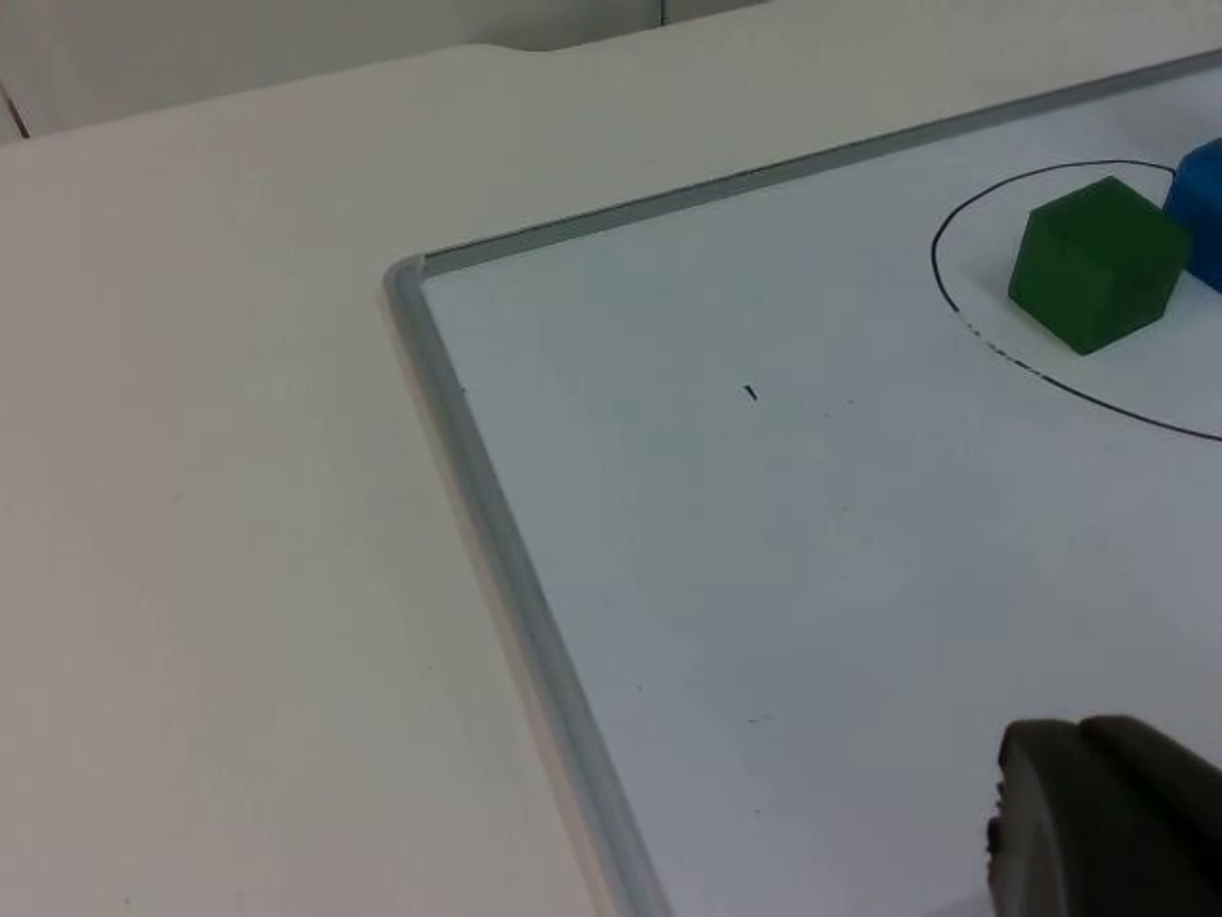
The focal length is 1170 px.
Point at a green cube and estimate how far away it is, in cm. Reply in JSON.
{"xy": [1100, 262], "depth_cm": 49.8}
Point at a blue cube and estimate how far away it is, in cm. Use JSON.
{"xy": [1186, 195], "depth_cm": 52.7}
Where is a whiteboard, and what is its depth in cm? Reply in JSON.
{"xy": [825, 524], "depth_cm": 47.5}
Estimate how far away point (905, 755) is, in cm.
40.9
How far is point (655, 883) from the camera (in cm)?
38.2
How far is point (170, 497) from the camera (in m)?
0.498
